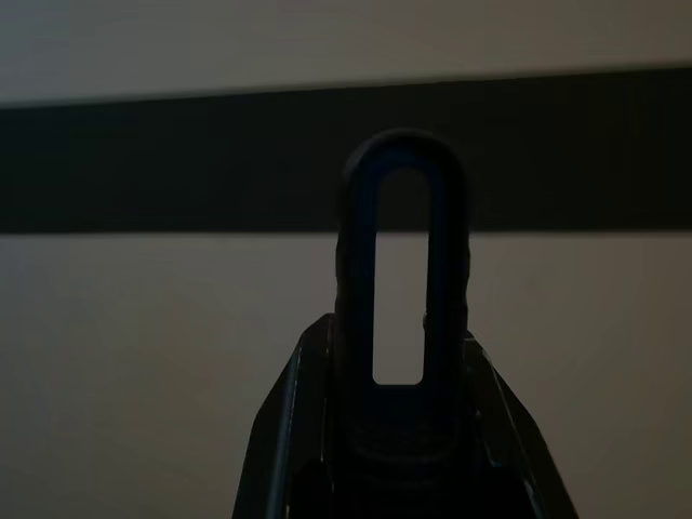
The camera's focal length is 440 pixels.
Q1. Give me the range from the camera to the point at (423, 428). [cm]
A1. Approx. 7.5 cm

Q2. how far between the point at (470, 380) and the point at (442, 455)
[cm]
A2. Approx. 1.5 cm

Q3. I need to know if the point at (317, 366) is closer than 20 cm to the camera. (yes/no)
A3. Yes

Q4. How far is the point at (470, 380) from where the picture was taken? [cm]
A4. Approx. 8.0 cm

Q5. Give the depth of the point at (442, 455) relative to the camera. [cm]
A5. Approx. 7.3 cm

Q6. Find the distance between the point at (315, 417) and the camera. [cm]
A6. Approx. 7.0 cm

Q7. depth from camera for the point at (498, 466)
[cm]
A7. Approx. 6.6 cm

